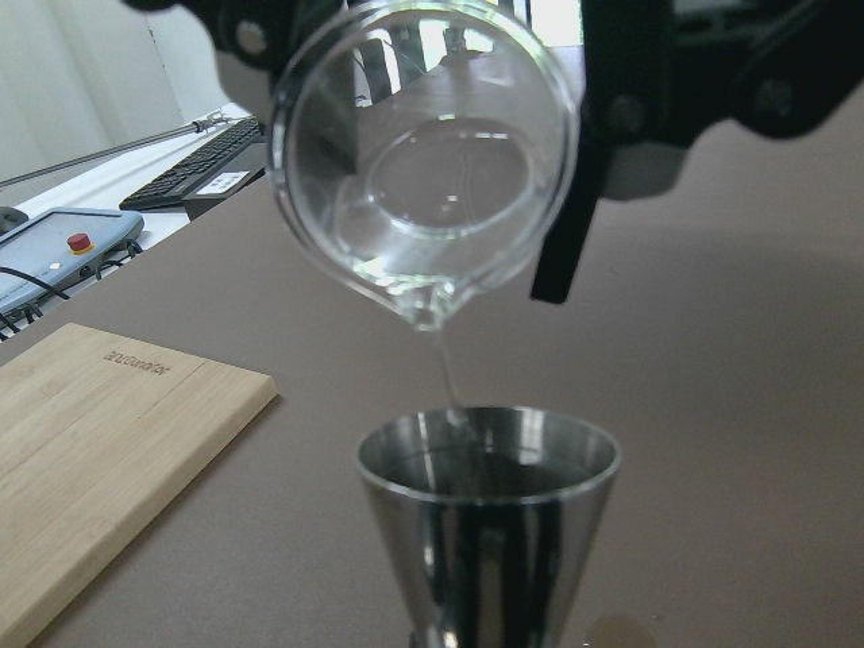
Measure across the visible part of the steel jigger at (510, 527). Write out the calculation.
True size ≈ 4.0 cm
Endpoints: (380, 527), (598, 527)
Size in the image = 598 − 380 = 218 px
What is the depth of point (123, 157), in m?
1.363
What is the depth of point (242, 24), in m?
0.119
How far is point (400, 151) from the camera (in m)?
0.120
